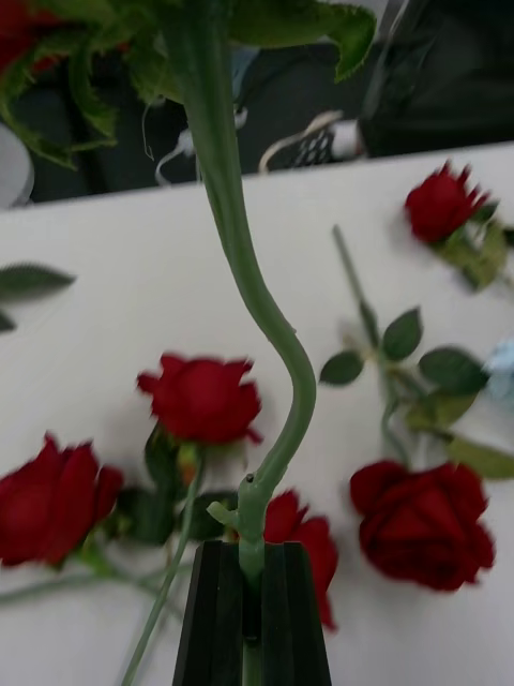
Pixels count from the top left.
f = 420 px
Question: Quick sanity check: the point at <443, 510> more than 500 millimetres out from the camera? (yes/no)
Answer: No

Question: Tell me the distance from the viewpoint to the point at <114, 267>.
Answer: About 391 millimetres from the camera.

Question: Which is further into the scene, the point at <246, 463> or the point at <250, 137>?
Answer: The point at <250, 137> sits farther back.

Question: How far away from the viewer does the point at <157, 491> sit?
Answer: The camera is 297 millimetres from the point at <157, 491>.

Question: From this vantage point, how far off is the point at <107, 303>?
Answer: Estimated at 373 millimetres.

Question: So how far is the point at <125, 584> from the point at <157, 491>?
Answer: 62 millimetres or so.

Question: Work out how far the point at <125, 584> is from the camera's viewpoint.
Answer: 279 millimetres from the camera.

